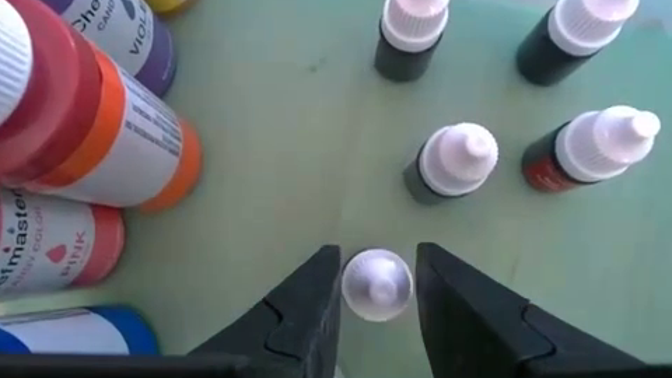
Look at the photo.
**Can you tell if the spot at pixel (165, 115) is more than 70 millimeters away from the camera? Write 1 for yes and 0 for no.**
1

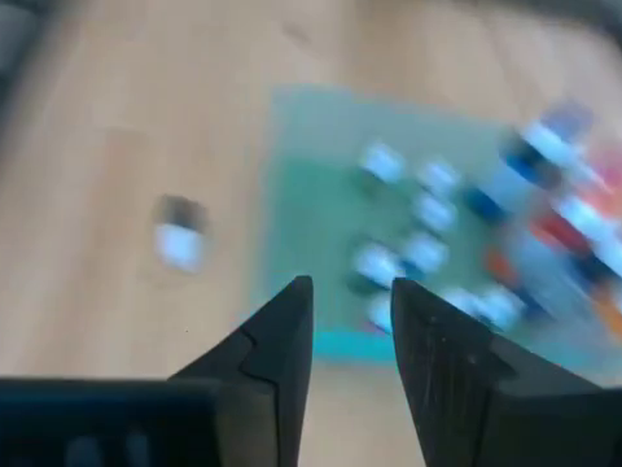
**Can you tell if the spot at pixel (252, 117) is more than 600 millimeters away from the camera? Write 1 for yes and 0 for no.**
0

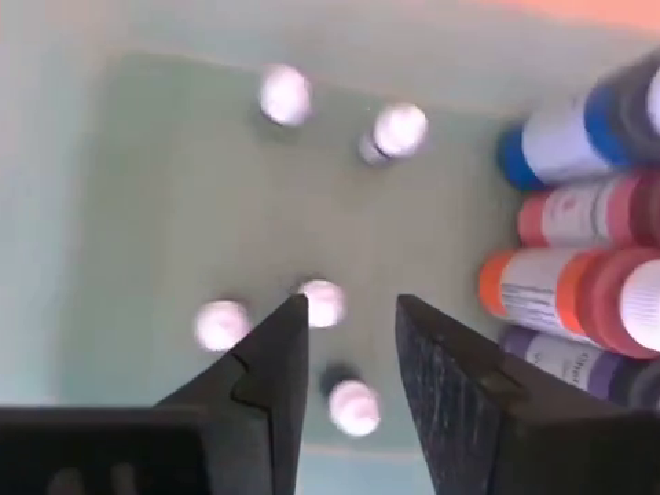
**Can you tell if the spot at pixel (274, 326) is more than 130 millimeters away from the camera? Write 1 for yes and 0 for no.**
0

